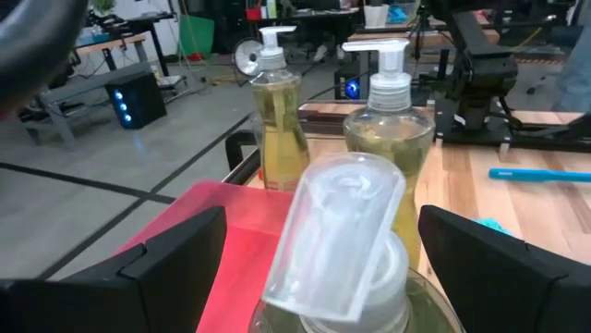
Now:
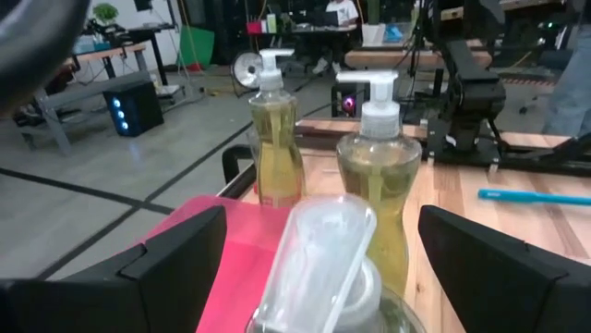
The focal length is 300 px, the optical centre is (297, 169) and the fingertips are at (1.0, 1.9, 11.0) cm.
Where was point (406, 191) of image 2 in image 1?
[418, 168]
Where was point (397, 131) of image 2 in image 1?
[408, 104]
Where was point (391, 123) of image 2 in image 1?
[401, 95]
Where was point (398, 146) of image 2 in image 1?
[409, 119]
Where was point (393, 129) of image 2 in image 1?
[404, 101]
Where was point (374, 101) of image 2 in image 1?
[383, 72]
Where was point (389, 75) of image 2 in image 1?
[399, 42]
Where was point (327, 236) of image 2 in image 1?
[346, 200]
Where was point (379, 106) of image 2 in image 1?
[389, 77]
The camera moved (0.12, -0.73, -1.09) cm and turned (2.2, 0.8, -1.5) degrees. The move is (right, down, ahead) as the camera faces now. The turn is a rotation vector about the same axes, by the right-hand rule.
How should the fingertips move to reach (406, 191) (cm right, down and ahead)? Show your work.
Match in image 1: (418, 168)
Lens distortion: small
Corrected for the turn = (418, 168) rotated by (-2.2, -0.8, 1.5) degrees = (413, 183)
Shift in y = 183 - 191 = -8 px, too small to triangulate
Depth ≈ 22.4 cm
Right of the camera = (x - centre x) * depth / focal length = (406 - 297) * 22.4 / 300 = 8.1 cm
Down from the camera = (y - centre y) * depth / focal length = (191 - 169) * 22.4 / 300 = 1.6 cm
Offset = (right, down, depth) - fingertips = (8.1, 1.6, 22.4) - (1.0, 1.9, 11.0) = (7.1, -0.3, 11.4) cm
Between the fingers? no
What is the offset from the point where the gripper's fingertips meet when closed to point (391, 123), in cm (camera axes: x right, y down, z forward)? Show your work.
Match in image 1: (401, 95)
Lens distortion: small
Corrected for the turn = (401, 95) rotated by (-2.2, -0.8, 1.5) degrees = (397, 110)
Shift in y = 110 - 123 = -13 px
Pixels from centre = 110 - 169 = -59 px
Depth = (focal length * move down - pixels from centre * move ahead) / shift = (300 * (-0.73) - (-59) * (-1.09)) / (-13) = (-219 - 64.31) / (-13) = -283.31 / (-13) = 21.8 cm
Right of the camera = (x - centre x) * depth / focal length = (391 - 297) * 21.8 / 300 = 6.8 cm
Down from the camera = (y - centre y) * depth / focal length = (123 - 169) * 21.8 / 300 = -3.3 cm
Offset = (right, down, depth) - fingertips = (6.8, -3.3, 21.8) - (1.0, 1.9, 11.0) = (5.8, -5.2, 10.8) cm
Between the fingers? no
